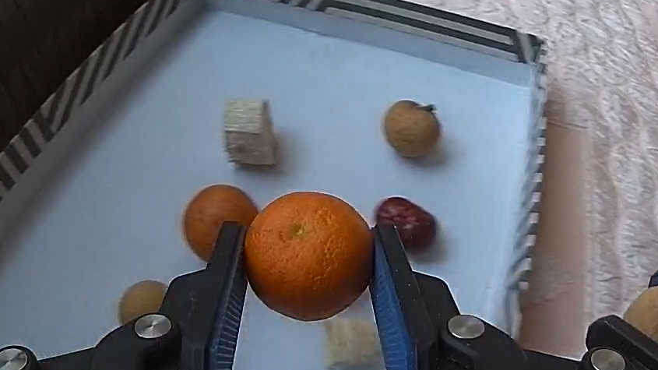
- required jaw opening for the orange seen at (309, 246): 30 millimetres.
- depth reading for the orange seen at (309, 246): 104 millimetres.
